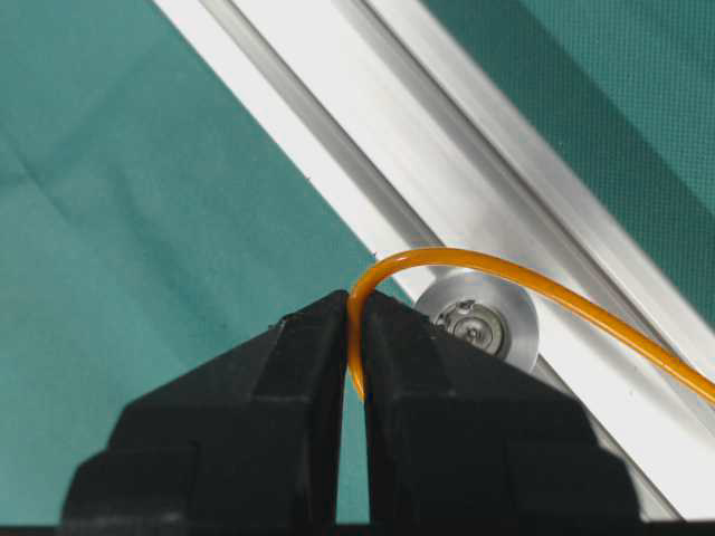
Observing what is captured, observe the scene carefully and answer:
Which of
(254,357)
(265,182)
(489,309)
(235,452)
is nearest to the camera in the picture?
(235,452)

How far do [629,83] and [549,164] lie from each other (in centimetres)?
4.4

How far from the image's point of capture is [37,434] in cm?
30.0

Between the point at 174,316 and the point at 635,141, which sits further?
the point at 174,316

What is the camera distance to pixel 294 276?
26.0cm

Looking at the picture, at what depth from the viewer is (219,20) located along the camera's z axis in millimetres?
224

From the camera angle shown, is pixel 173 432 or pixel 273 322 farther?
pixel 273 322

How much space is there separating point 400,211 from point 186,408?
0.493 ft

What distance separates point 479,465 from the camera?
7.3 cm

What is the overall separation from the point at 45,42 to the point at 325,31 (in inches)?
4.62

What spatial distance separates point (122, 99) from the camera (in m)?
0.263

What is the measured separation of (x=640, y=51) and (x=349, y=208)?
102 mm

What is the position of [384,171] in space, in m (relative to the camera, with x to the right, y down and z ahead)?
(0.010, -0.033, 0.220)

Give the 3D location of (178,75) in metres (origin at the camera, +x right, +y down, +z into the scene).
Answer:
(-0.062, -0.072, 0.257)

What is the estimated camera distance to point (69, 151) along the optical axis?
0.271 meters

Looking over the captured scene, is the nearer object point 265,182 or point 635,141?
point 635,141

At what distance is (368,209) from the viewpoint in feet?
0.728

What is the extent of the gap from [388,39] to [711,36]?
97mm

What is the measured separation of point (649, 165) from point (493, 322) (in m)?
0.091

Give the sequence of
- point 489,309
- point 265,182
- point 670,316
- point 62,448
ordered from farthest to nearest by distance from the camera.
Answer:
point 62,448, point 265,182, point 670,316, point 489,309

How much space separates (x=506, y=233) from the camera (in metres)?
0.214

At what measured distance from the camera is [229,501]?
0.217 feet

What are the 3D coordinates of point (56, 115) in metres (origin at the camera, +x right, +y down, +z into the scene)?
(-0.110, -0.061, 0.270)
